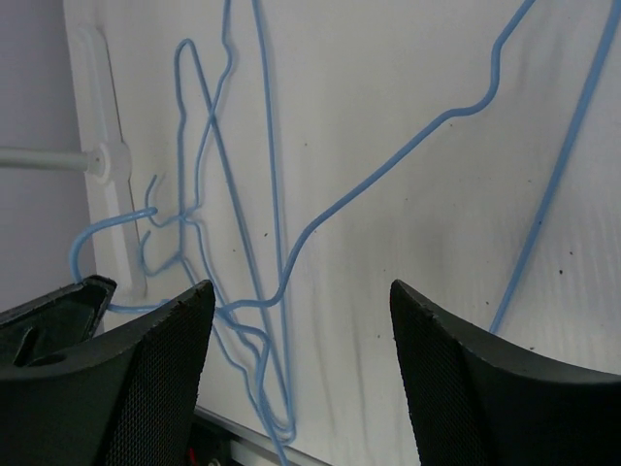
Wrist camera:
The surface at (23, 321) is at a depth of 172 mm.
Between the surface at (519, 400) and the surface at (214, 50), the greater distance from the camera belongs to the surface at (214, 50).
Seen from the camera, the surface at (592, 295) lies further off than the surface at (416, 296) by about 52 mm.
Of the two, the surface at (43, 106) and the surface at (217, 369), the farther is the surface at (43, 106).
